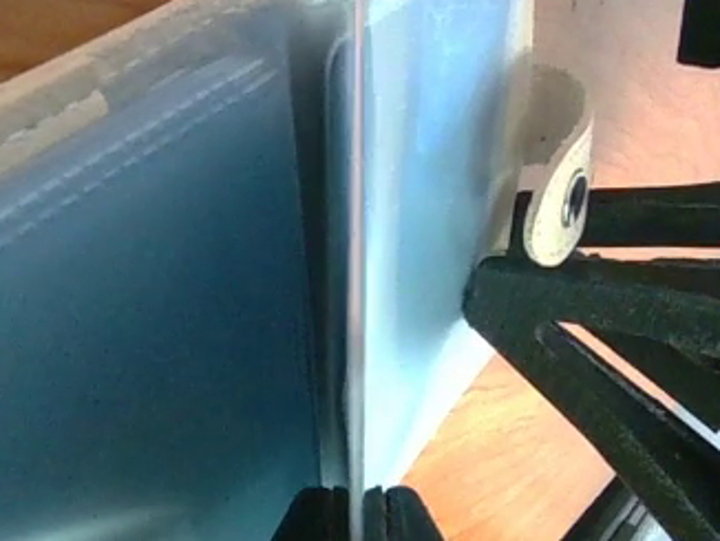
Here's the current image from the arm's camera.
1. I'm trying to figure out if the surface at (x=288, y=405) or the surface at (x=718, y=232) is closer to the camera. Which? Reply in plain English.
The surface at (x=288, y=405), by the look of it.
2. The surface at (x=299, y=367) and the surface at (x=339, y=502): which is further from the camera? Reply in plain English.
I think the surface at (x=299, y=367).
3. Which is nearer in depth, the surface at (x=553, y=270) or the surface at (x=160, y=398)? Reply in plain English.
the surface at (x=160, y=398)
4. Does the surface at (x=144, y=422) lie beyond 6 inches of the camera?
no
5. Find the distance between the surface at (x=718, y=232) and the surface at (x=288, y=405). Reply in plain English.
Just about 3.8 inches.
